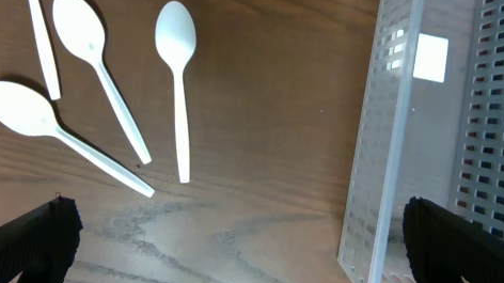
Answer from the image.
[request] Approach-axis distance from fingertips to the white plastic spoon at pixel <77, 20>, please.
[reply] The forward distance from the fingertips along the gripper's axis to the white plastic spoon at pixel <77, 20> is 0.24m.
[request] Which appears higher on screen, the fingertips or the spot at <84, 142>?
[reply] In the image, the spot at <84, 142> appears higher than the fingertips.
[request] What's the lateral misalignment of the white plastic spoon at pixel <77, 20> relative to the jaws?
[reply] The side-to-side move that centers the gripper on the white plastic spoon at pixel <77, 20> is 0.14m to the left.
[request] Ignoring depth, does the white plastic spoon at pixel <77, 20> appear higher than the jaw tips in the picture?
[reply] Yes.
